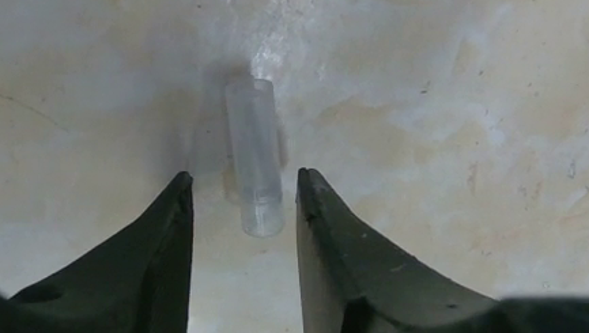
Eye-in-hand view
Question: The spot at <452, 219> — depth?
Answer: approx. 19 cm

Question: What's the camera's distance to the spot at <561, 23>?
Answer: approx. 17 cm

Question: What's the distance between the spot at <325, 50> and the spot at <561, 23>?
Answer: approx. 7 cm

Question: Could you estimate how far the spot at <236, 137> is from the camera?
Answer: approx. 15 cm

Question: how far the spot at <442, 229> from the spot at <238, 212>
Answer: approx. 7 cm

Question: Find the distance between the spot at <442, 229> and the camera.
Answer: approx. 19 cm

Question: Give the depth of the spot at <478, 185> relative to the camera.
Answer: approx. 19 cm

Question: Less than 8 cm between the lens and the spot at <238, 212>?
Answer: no

